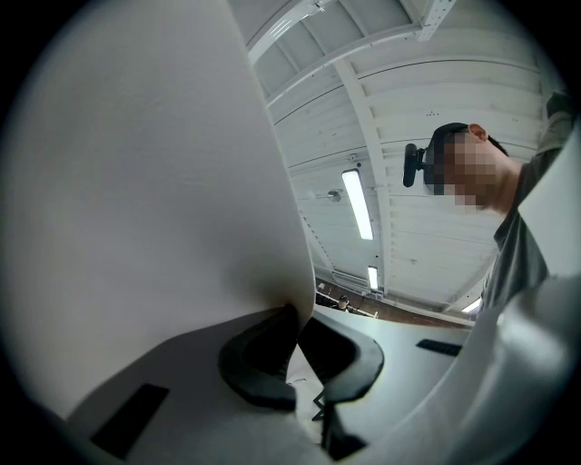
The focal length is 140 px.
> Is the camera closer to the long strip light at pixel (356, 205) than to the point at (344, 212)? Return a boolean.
True
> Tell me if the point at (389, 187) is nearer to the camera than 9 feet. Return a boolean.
True
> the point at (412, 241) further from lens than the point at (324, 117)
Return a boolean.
True
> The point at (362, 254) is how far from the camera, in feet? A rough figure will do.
8
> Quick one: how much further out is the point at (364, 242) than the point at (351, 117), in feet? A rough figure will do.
4
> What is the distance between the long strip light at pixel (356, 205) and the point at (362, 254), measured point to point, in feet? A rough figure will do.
5
